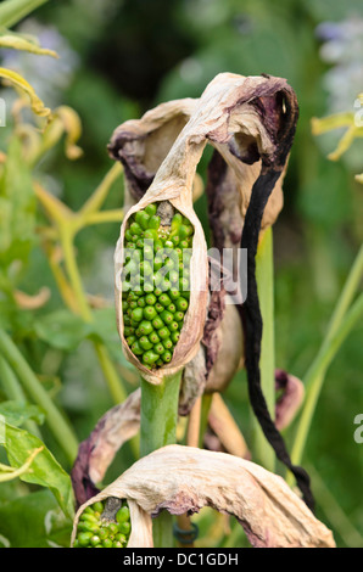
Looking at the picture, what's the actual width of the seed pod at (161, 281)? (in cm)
Approx. 4.2 centimeters.

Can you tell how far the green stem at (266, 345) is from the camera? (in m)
Approx. 0.618 meters.

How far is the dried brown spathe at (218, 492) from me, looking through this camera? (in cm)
Approx. 53.7 centimeters.

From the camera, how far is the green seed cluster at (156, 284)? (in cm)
Approx. 51.9 centimeters.

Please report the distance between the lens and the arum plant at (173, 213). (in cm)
Approx. 52.6 centimeters.

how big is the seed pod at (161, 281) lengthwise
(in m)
Approx. 0.113 meters.

